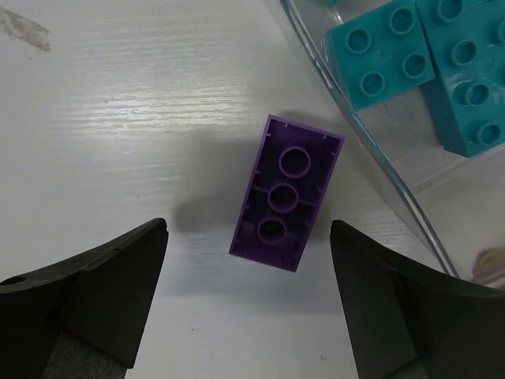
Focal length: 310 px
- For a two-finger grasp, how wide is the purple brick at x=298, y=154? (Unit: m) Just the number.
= 0.032
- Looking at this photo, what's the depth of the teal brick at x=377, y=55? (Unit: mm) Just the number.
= 112
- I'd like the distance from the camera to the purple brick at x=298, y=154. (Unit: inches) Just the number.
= 5.1
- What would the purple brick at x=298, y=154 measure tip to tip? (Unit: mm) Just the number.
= 65
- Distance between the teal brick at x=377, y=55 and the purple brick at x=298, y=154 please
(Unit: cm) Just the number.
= 4.7
